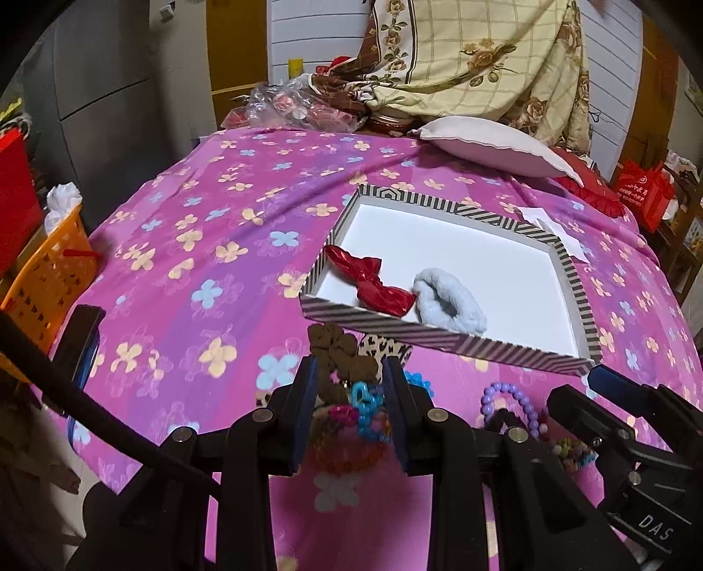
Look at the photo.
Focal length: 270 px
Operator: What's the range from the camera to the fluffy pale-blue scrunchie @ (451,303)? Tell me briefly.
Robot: Its depth is about 232 millimetres.
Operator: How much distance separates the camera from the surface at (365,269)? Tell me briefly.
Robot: Maybe 281 millimetres.
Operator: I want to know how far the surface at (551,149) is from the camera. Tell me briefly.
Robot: Looks like 666 millimetres.
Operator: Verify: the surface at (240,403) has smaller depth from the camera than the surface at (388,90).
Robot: yes
